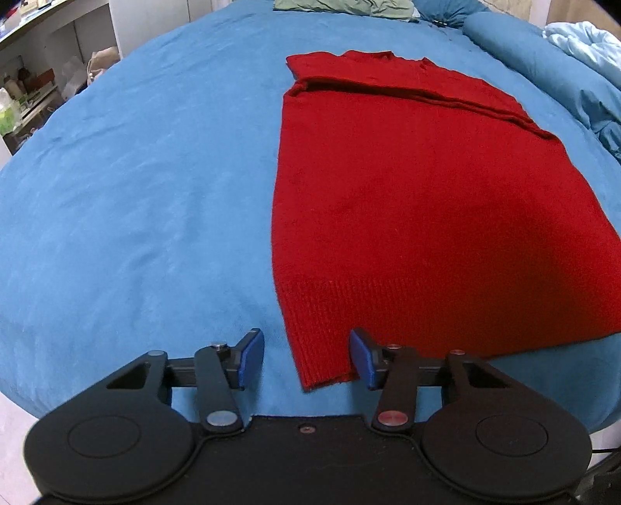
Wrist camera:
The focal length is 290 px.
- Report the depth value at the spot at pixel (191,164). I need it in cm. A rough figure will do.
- 23 centimetres.
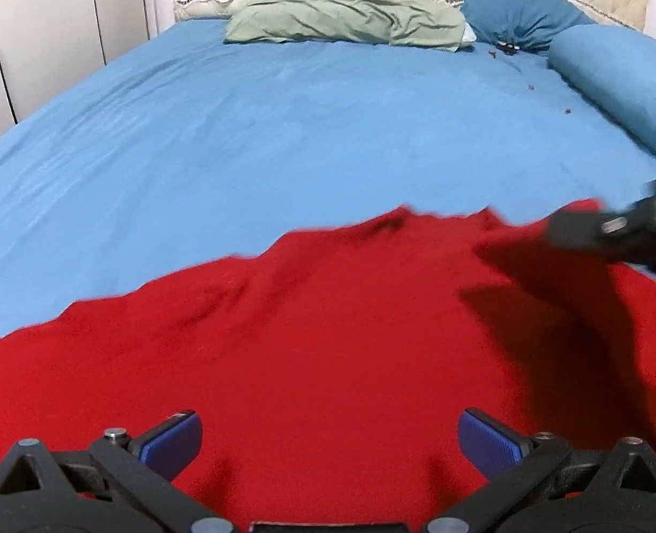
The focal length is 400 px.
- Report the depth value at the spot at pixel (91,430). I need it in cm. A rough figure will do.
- 18 centimetres.
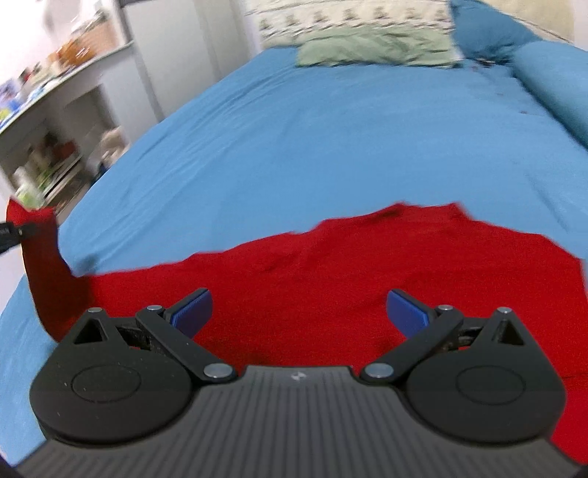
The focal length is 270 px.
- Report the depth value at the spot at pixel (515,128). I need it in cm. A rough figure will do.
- 47 centimetres.
